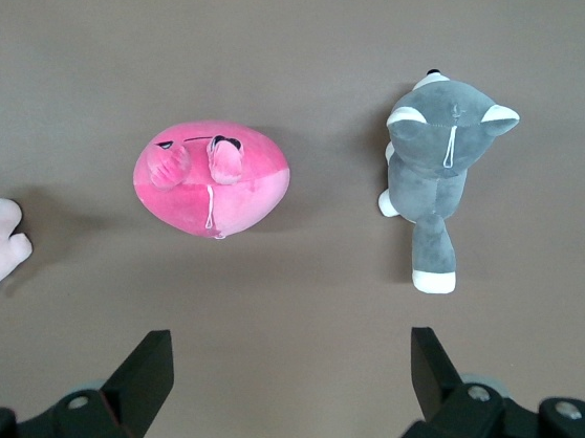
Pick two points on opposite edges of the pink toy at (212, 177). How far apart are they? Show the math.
Real span: about 17.0 cm
Edges: (144, 150), (277, 203)
Span in pixels = sqrt((277 - 144)^2 + (203 - 150)^2) = 143 px
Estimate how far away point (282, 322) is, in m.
0.615
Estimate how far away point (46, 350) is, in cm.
61.7
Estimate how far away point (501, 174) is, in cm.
59.2
